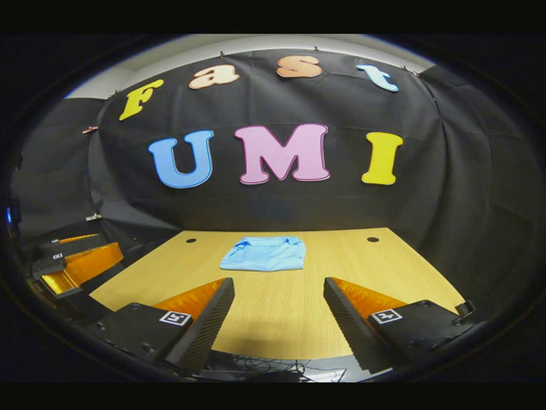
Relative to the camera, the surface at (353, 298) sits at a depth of 93 millimeters.
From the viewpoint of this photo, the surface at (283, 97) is 550 millimeters away.
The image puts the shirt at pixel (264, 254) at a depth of 671 millimeters.
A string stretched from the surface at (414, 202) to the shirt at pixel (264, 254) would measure 847 millimeters.
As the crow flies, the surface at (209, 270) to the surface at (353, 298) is 611 millimeters.
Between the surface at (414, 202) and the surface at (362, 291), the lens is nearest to the surface at (362, 291).
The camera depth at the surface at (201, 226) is 873 millimeters.
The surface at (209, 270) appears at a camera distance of 581 millimeters.
